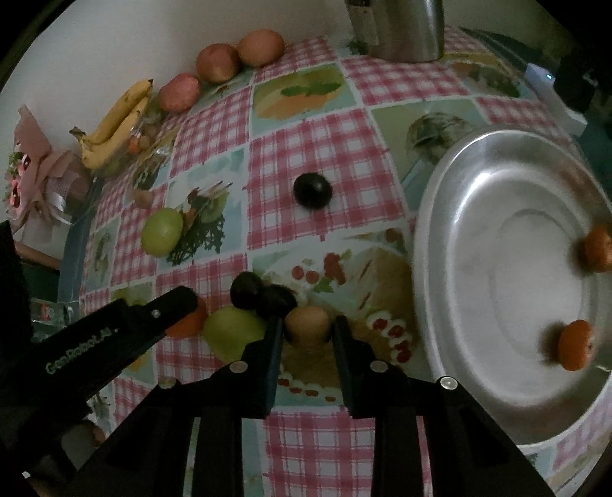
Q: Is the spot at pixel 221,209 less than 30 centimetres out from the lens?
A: Yes
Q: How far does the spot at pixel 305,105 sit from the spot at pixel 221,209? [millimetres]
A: 140
